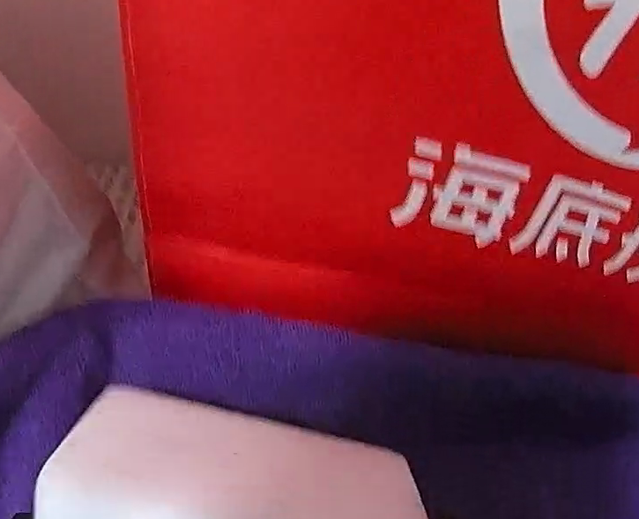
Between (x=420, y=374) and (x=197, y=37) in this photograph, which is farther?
(x=420, y=374)

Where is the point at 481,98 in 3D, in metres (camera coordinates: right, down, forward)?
(0.035, -0.036, 0.111)

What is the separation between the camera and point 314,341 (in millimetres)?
156

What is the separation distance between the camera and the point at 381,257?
14.9cm

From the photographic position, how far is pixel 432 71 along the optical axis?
0.108 metres

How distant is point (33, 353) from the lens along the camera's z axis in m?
0.129

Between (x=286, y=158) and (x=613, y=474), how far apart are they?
167 millimetres

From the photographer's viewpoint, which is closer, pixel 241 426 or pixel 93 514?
pixel 93 514

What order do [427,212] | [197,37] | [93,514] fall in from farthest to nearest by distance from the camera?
[427,212], [197,37], [93,514]

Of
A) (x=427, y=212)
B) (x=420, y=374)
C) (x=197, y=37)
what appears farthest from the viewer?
(x=420, y=374)

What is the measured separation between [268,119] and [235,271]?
0.054 metres

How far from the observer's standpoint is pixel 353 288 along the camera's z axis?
15.9cm

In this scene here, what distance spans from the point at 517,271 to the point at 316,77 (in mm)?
79

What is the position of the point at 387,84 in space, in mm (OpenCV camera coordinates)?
(15, -38, 111)

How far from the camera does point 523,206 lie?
132mm

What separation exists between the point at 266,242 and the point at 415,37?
71 millimetres

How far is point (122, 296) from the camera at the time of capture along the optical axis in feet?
0.548

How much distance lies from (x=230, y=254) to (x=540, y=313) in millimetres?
97

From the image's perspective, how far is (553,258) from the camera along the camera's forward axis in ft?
0.471

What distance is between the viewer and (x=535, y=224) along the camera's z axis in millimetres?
135

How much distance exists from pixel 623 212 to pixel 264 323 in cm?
10.7

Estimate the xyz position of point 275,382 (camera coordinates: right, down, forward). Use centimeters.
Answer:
(-1.2, 3.4, 14.8)

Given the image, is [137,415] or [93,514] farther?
[137,415]
